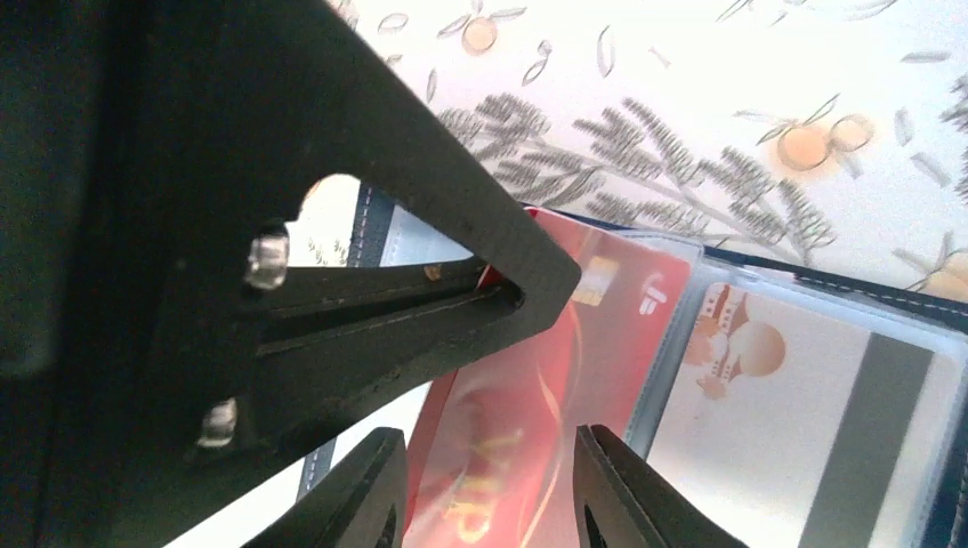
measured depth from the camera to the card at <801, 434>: 4.8 in
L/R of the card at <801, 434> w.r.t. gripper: Right
